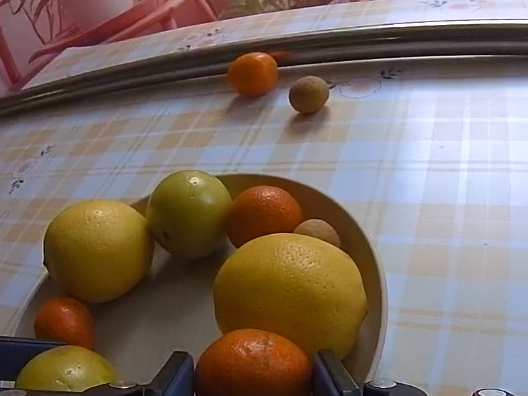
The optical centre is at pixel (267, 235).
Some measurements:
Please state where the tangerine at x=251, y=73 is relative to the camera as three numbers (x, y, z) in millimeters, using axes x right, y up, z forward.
(-2, 134, 375)

